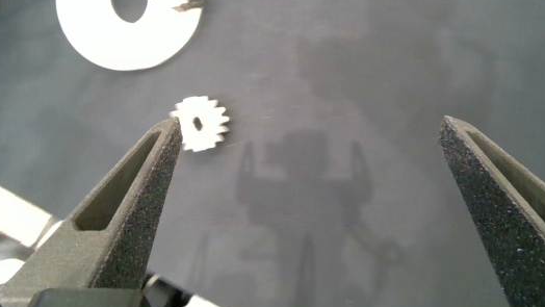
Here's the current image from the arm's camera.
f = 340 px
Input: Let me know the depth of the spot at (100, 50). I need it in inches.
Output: Looks like 13.2 inches.
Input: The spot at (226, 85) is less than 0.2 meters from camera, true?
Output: no
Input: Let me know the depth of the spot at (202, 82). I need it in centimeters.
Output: Roughly 33.8 centimeters.
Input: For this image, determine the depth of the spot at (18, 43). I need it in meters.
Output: 0.352 meters or so.
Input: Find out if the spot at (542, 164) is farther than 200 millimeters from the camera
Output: yes
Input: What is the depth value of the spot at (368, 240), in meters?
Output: Approximately 0.335 meters.
